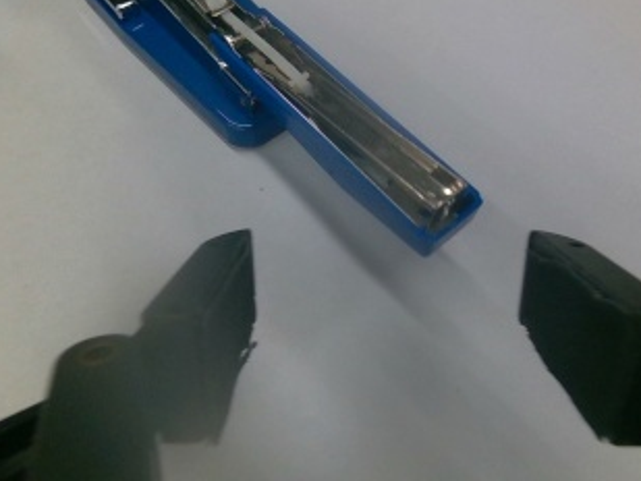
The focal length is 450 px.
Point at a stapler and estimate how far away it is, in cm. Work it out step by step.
Position in the image: (225, 52)
Edge pixels: (238, 146), (317, 54)
Size in the image = √((317 - 238)² + (146 - 54)²) = 121 px
Physical size ≈ 4.6 cm
Distance = focal length · physical size / size in the image = 450 · 4.6 / 121 = 17.1 cm
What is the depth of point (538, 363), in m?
0.148
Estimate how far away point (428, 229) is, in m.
0.128
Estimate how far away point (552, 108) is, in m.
0.199
